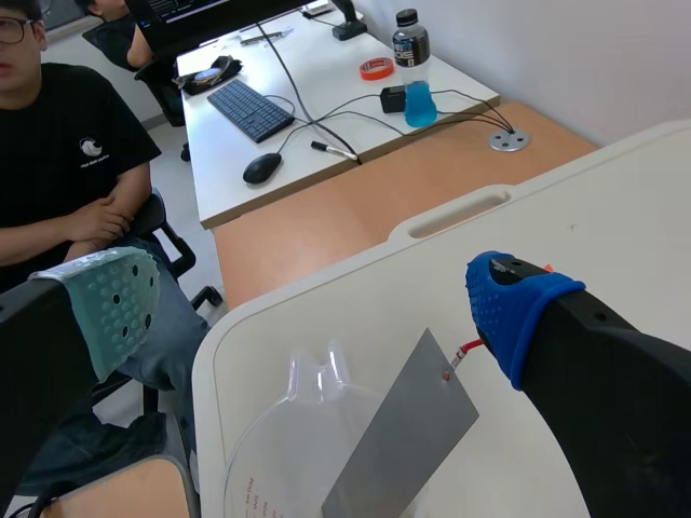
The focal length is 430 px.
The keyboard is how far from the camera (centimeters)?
Around 118.7 cm
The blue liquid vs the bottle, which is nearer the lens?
The bottle
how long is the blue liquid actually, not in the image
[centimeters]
Around 9.1 cm
